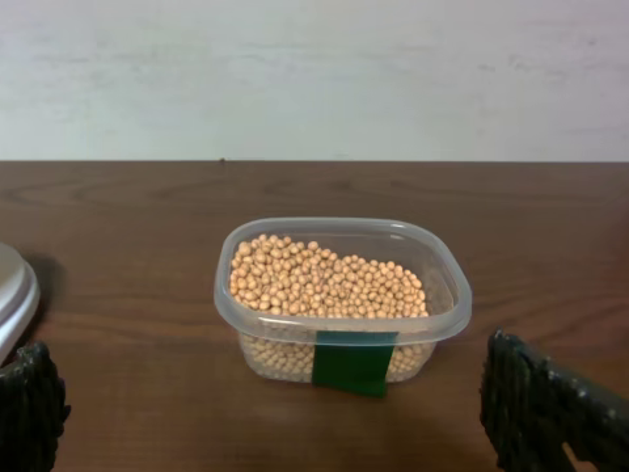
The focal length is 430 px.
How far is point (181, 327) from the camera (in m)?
0.337
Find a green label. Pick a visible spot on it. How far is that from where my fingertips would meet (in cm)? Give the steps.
Where the fingertips would meet: pixel (259, 390), depth ≈ 9.5 cm
Green label: pixel (350, 366), depth ≈ 26.6 cm
Ahead = object depth - fingertip depth = 26.6 - 9.5 = 17.1 cm
Right of the fingertips ≈ 5.7 cm
Down from the fingertips ≈ 4.8 cm
Distance = sqrt(ahead^2 + right^2 + down^2) = sqrt(17.1^2 + 5.7^2 + 4.8^2) = 18.7 cm
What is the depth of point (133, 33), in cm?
52.6
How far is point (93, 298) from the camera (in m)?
0.366
